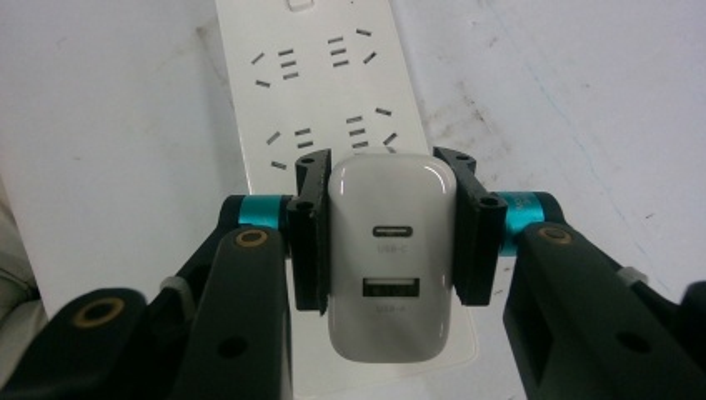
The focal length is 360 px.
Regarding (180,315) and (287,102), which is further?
(287,102)

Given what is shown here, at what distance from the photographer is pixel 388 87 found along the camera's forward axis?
0.17 metres

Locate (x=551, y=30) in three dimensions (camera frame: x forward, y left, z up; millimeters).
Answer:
(198, -111, 94)

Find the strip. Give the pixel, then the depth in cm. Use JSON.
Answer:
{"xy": [320, 84], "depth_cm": 17.4}

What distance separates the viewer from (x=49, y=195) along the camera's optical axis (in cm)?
20.7

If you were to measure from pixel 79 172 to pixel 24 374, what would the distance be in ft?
0.66

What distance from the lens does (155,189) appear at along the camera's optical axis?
20.3 centimetres

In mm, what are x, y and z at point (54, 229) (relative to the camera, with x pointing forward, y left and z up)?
(204, 169, -16)

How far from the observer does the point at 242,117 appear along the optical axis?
175 mm

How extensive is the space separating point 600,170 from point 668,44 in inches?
3.05

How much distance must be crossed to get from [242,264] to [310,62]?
0.13 metres

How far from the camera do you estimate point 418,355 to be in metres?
0.10

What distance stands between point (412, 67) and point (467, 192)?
133mm

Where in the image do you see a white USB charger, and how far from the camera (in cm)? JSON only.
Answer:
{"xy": [392, 259], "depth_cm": 9.8}

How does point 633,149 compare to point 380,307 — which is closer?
point 380,307

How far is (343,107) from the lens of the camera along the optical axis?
17.1cm

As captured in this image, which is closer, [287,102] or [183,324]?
[183,324]

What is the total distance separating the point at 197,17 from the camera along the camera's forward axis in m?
0.22

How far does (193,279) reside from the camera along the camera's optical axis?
0.08 meters
